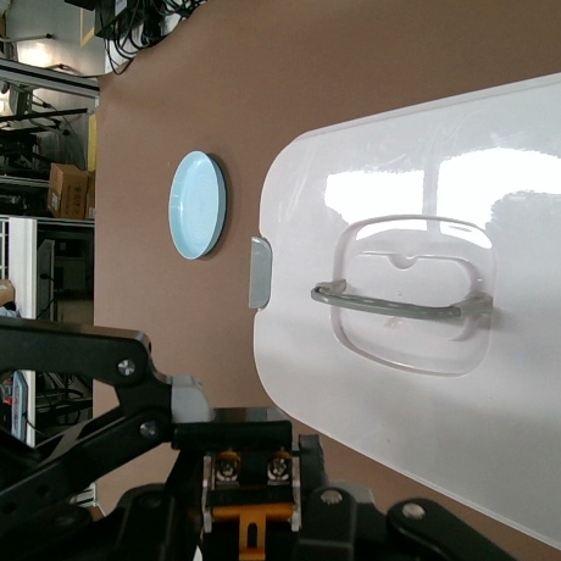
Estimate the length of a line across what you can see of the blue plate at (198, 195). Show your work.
Real span ≈ 17.7 cm
Opposite edges: (197, 151), (197, 256)
Span in the image = 256 − 151 = 105 px
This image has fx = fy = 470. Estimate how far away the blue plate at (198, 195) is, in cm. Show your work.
Depth = focal length × real span ÷ span in the image = 470 × 17.7 ÷ 105 = 79.2 cm
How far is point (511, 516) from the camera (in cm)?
25.2
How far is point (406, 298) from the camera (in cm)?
30.2
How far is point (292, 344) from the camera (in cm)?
39.2
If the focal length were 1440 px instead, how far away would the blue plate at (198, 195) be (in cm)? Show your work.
Depth = focal length × real span ÷ span in the image = 1440 × 17.7 ÷ 105 = 242.7 cm
